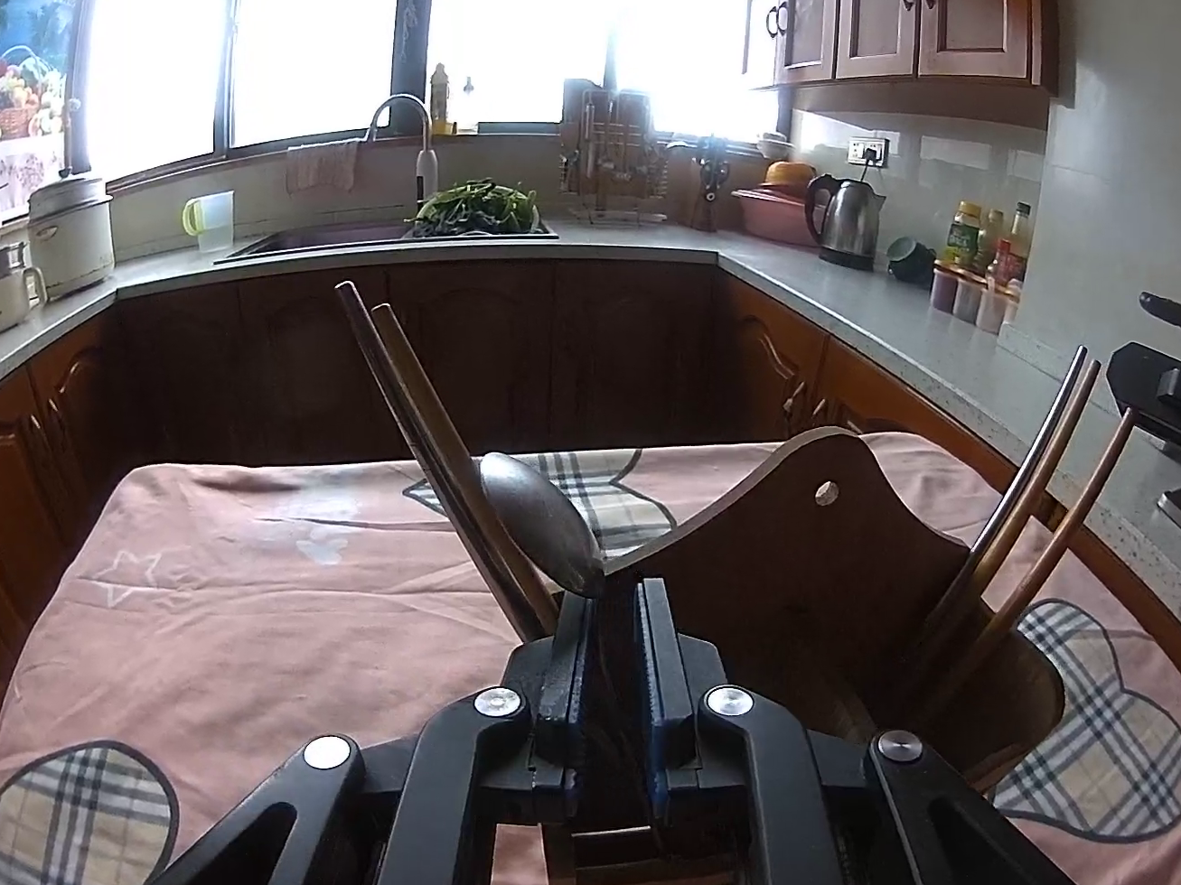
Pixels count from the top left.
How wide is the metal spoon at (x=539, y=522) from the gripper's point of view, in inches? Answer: 0.6in
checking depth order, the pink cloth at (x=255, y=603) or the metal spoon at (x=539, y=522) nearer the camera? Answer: the metal spoon
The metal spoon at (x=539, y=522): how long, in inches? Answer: 1.4in
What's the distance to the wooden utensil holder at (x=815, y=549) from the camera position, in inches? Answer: 5.4in
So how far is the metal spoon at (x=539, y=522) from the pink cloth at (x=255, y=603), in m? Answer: 0.274m
